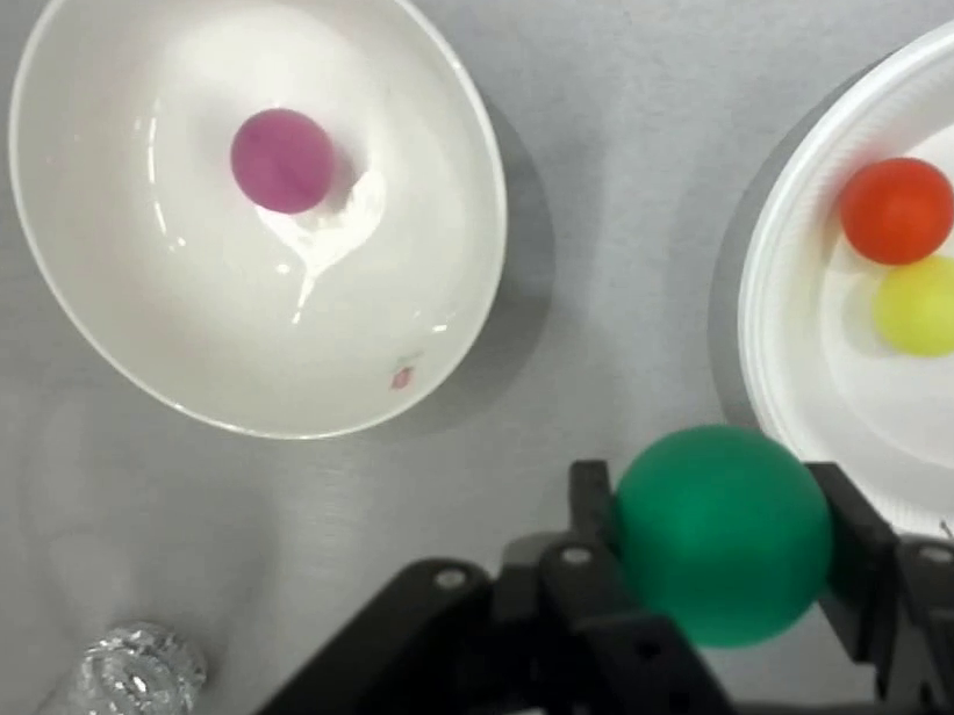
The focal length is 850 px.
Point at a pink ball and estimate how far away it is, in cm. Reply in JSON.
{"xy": [285, 161], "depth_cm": 32.2}
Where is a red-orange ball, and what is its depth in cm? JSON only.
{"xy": [897, 210], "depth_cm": 30.4}
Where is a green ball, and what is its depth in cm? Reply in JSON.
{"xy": [723, 539], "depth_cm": 14.0}
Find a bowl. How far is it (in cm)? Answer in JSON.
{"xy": [169, 336], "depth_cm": 34.0}
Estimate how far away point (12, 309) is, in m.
0.41
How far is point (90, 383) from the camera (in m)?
0.42
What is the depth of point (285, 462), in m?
0.42
